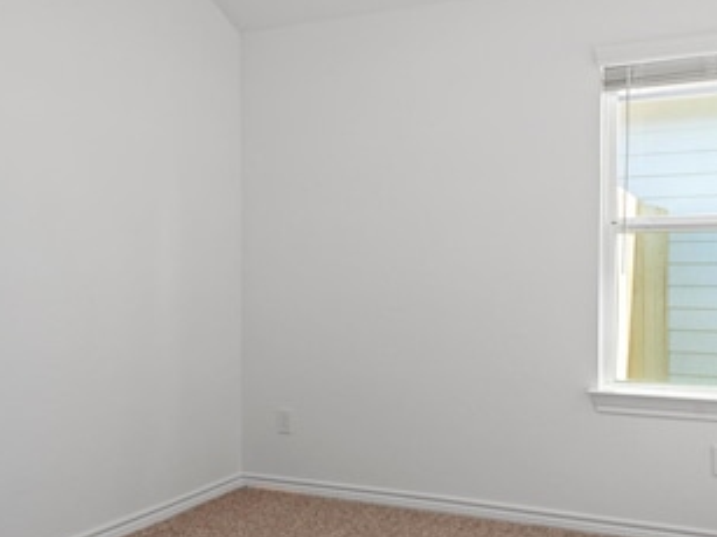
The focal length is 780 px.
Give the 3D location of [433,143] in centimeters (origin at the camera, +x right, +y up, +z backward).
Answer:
(35, 58, -357)

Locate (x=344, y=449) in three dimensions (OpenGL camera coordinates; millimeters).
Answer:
(-55, -883, -3816)

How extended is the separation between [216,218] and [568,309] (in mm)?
1803

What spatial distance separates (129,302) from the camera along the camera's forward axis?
352 centimetres

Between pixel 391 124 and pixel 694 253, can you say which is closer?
pixel 694 253

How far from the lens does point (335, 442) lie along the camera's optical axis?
12.6 feet

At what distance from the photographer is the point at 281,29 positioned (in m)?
4.00

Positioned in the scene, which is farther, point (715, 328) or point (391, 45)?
point (391, 45)

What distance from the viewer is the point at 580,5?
3219 mm

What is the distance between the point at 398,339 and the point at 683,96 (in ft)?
5.48

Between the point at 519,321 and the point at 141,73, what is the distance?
1981mm

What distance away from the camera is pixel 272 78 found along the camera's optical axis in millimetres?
4030

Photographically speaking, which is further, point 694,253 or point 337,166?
point 337,166

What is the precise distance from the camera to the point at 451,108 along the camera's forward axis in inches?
139

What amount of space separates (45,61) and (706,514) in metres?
3.12

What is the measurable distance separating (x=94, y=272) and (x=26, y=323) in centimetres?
36

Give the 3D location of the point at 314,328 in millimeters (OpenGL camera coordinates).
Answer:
(-204, -297, -3911)

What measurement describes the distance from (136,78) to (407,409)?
6.24 ft

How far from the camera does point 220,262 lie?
4.00 m

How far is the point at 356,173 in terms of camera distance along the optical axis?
378cm

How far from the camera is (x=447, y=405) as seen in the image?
354 cm
